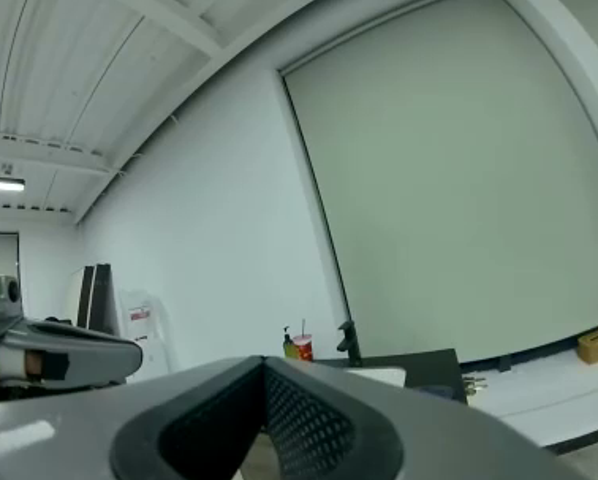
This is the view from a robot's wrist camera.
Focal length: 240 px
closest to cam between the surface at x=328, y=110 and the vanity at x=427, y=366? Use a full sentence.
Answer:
Looking at the surface at x=328, y=110 and the vanity at x=427, y=366, what sits nearer the lens is the vanity at x=427, y=366.
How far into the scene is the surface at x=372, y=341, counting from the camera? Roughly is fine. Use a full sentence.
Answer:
The camera sees the surface at x=372, y=341 at a depth of 1.2 meters.
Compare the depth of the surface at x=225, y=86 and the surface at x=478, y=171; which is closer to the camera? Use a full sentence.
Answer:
Between the surface at x=225, y=86 and the surface at x=478, y=171, the one that comes first in depth is the surface at x=478, y=171.
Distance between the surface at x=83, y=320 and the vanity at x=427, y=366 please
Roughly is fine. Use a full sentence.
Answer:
From the surface at x=83, y=320 to the vanity at x=427, y=366 it is 3.1 meters.
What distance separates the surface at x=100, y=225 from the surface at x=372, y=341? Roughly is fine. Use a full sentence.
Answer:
The 3D distance between the surface at x=100, y=225 and the surface at x=372, y=341 comes to 3.2 meters.
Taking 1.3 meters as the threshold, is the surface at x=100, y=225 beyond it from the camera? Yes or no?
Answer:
Yes.
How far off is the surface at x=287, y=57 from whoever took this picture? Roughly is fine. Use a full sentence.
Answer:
In camera coordinates, the surface at x=287, y=57 has a depth of 1.4 meters.
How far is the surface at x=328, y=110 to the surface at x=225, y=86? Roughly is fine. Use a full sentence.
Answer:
Taking depth into account, the surface at x=328, y=110 and the surface at x=225, y=86 are 0.8 meters apart.
